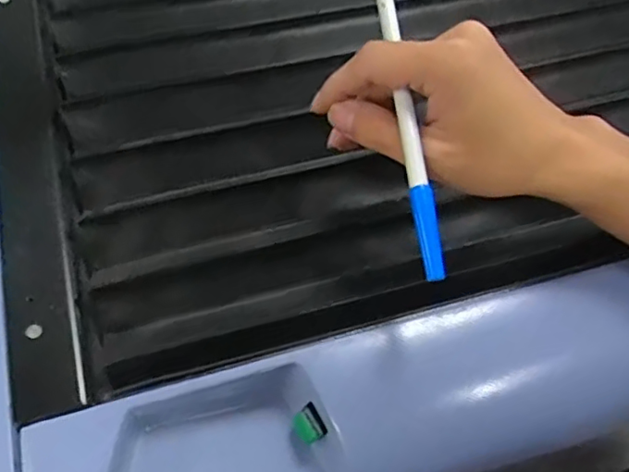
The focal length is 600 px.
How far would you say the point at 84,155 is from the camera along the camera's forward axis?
402 mm

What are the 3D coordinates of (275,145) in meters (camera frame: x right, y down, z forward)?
(-0.026, -0.060, 0.411)

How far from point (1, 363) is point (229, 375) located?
12.1 cm

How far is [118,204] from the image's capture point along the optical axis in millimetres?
386

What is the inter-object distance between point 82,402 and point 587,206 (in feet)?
0.942

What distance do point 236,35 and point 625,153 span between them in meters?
0.282

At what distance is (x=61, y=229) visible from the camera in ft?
1.202

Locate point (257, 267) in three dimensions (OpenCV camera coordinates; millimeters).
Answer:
(-35, 20, 370)

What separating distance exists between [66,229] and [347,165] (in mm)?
179

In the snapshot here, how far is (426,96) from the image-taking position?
0.303 meters

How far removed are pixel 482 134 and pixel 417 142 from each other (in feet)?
0.103

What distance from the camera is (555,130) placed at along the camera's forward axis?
304 mm

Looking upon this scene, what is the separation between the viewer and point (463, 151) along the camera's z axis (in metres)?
0.303

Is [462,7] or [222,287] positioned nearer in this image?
[222,287]

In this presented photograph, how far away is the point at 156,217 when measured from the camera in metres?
0.382

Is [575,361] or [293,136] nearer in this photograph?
[575,361]

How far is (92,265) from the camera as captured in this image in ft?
1.187

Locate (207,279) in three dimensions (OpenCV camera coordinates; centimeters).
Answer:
(-6.5, 2.7, 36.7)

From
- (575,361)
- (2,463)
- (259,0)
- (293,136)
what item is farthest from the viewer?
(259,0)

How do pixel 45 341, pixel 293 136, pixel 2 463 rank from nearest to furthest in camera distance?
pixel 2 463, pixel 45 341, pixel 293 136

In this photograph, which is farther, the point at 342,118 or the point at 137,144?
the point at 137,144

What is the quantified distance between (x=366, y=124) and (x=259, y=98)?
0.442 feet

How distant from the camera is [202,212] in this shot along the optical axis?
38.4 centimetres
